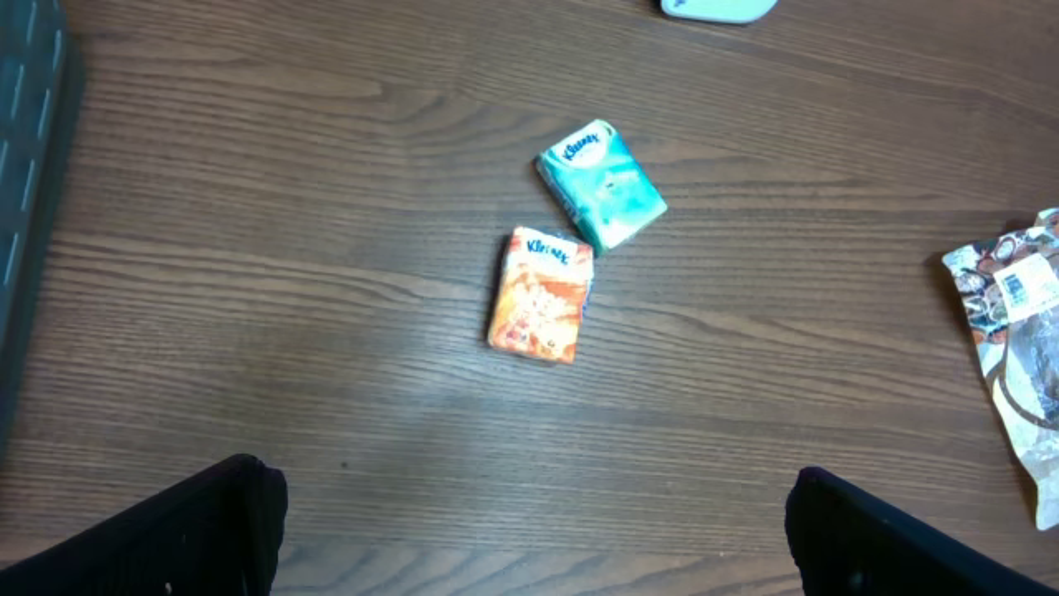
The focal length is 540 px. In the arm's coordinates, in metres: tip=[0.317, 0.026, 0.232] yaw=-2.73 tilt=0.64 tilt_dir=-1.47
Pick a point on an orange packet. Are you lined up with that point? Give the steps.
Orange packet: pixel (546, 280)
Spot straight below the gripper: (441, 412)
Offset right in the image ≈ 0.056 m
Offset up in the image ≈ 0.078 m
Image right, in the arm's axes = (cos(yaw), sin(yaw)) = (cos(-2.73), sin(-2.73)) = (-0.916, -0.400)
Image up, in the arm's axes = (-sin(yaw), cos(yaw)) = (0.400, -0.916)
Move = offset right × image right + offset up × image up = 0.056 × (-0.916, -0.400) + 0.078 × (0.400, -0.916) = (-0.020, -0.094) m
Goal = tip + move = (0.317, 0.026) + (-0.020, -0.094) = (0.297, -0.068) m
Length of the move = √((-0.020)² + (-0.094)²) = 0.096 m
Lined up (within 0.02 m)? 0.096 ≥ 0.02, so no
